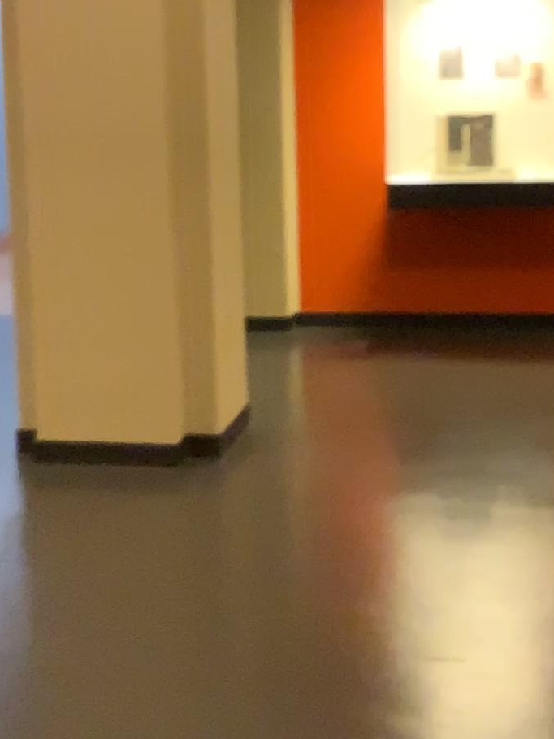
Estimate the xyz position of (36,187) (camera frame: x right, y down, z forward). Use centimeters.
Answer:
(-88, -66, 474)

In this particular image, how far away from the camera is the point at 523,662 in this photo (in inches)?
131

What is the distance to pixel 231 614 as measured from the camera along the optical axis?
12.0 ft

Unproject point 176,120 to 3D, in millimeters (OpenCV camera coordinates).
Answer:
(-375, -927, 4827)

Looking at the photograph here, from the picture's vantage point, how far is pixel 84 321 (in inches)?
194

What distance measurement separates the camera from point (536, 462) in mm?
4828

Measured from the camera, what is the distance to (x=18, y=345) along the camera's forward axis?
493cm

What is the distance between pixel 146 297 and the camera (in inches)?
195

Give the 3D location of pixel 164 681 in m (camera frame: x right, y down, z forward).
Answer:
(-0.27, 0.75, 3.28)

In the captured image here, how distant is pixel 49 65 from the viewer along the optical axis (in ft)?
15.2

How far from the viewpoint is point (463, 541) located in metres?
4.13

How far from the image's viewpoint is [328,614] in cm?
364
